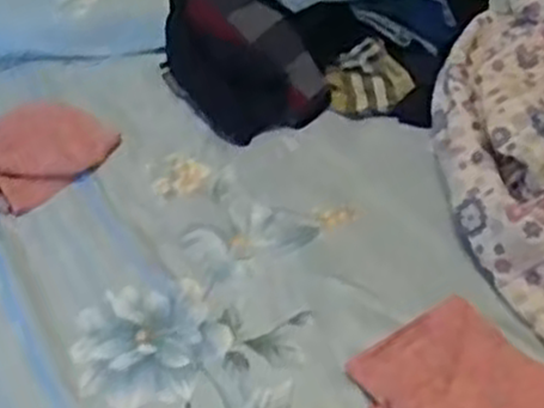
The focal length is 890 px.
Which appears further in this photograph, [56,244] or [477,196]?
[56,244]

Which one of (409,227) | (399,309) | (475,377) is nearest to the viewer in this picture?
(475,377)

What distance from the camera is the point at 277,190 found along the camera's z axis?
1324 mm

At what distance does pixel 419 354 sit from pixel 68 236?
552 millimetres

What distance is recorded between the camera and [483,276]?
1116 millimetres

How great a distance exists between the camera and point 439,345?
1.024m

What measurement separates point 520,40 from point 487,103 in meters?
0.198

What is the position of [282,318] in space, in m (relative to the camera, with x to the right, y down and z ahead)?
(0.014, 0.146, 1.129)

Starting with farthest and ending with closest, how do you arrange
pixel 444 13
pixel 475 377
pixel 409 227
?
pixel 444 13, pixel 409 227, pixel 475 377

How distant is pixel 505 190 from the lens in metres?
1.113

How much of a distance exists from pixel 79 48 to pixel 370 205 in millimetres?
584

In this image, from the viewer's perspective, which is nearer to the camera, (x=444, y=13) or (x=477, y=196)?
(x=477, y=196)

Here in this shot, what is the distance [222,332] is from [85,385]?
7.10 inches

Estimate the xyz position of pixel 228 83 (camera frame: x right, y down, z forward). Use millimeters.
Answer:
(-66, -185, 1360)

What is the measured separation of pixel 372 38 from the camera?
4.666ft

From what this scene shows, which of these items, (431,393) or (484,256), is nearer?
(431,393)

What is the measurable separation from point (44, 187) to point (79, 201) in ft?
0.183

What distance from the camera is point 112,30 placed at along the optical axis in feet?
5.024

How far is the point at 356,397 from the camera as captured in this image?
1.043m

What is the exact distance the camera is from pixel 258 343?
3.658ft

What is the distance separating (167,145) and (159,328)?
353 mm

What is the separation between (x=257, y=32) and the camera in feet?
4.496

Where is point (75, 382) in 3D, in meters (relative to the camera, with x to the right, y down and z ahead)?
(-0.242, 0.221, 1.110)
